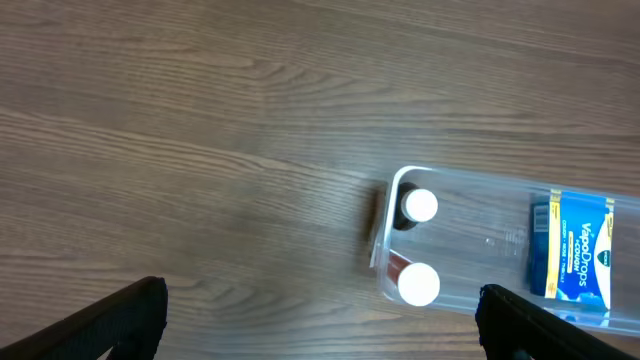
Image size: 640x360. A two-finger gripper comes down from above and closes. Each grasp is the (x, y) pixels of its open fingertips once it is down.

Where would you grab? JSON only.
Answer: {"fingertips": [[358, 225], [443, 226]]}

